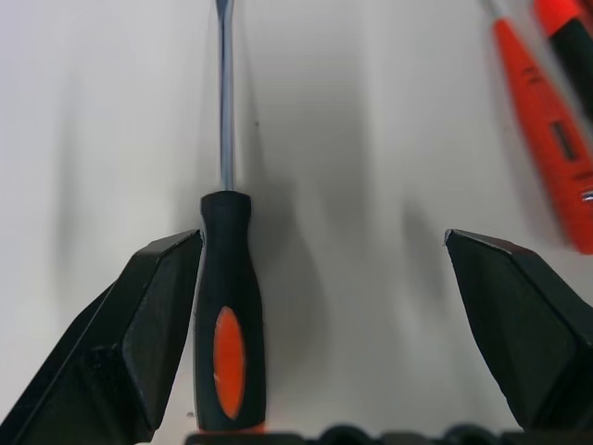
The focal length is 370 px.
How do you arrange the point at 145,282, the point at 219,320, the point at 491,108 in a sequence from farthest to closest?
the point at 491,108 > the point at 219,320 > the point at 145,282

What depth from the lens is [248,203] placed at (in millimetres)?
116

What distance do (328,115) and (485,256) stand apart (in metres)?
0.070

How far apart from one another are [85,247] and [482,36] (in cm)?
15.7

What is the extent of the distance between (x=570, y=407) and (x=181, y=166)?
0.378 feet

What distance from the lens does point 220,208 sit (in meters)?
0.111

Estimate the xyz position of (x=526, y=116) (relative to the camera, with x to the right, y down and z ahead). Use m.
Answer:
(0.082, -0.039, 0.128)

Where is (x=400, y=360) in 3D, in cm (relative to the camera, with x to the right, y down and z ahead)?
(3.2, 4.2, 11.3)

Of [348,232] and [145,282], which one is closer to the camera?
[145,282]

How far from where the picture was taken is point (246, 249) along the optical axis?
11.3 cm

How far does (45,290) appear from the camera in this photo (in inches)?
4.44

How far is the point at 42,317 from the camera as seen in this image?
0.365 ft

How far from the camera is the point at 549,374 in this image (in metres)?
0.064

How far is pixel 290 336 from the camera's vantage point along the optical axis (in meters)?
0.114

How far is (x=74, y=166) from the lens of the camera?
0.392 feet

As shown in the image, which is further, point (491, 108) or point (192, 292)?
point (491, 108)

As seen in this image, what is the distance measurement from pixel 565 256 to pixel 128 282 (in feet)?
0.435

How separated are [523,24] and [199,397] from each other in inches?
6.68

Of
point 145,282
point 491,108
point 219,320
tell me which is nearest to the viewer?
point 145,282

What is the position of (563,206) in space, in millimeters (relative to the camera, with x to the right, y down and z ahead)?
(90, -7, 122)

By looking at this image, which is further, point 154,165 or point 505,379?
point 154,165

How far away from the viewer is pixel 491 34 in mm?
134
